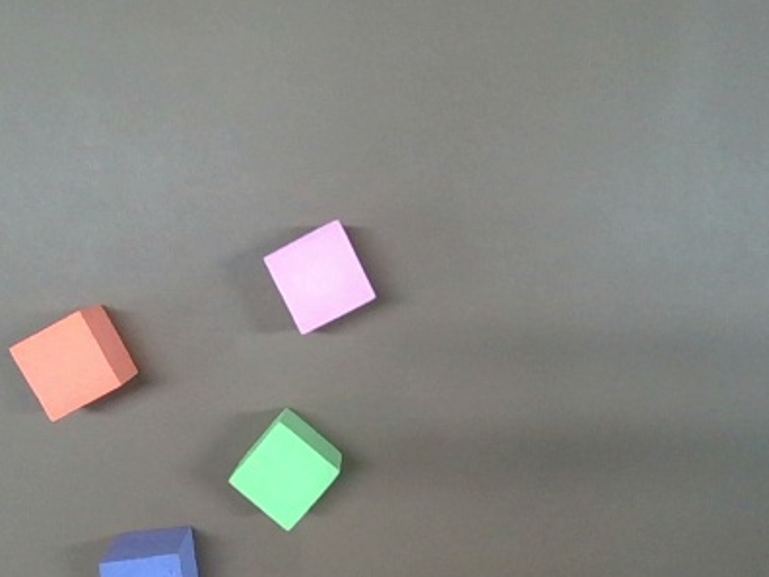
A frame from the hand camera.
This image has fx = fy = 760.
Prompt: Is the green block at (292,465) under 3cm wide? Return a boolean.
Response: false

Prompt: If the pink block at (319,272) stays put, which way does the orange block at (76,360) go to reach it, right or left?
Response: right

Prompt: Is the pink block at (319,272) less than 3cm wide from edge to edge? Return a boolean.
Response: false

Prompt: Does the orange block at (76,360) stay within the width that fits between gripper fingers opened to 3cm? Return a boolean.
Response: false

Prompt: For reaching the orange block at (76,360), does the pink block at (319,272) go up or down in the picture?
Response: down

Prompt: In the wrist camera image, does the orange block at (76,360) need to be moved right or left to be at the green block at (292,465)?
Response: right

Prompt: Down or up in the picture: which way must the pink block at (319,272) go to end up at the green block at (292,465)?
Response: down

